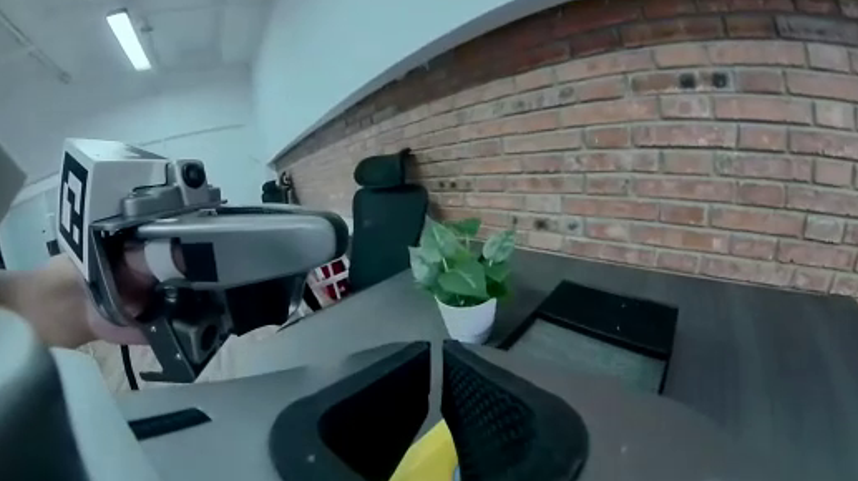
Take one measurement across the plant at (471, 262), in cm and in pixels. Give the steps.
Actual size ≈ 15.3 cm
Endpoints: (410, 262), (507, 262)
Size in the image = 507 − 410 = 97 px
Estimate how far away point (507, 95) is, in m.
0.666
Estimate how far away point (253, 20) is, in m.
2.019
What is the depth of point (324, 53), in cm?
110.5
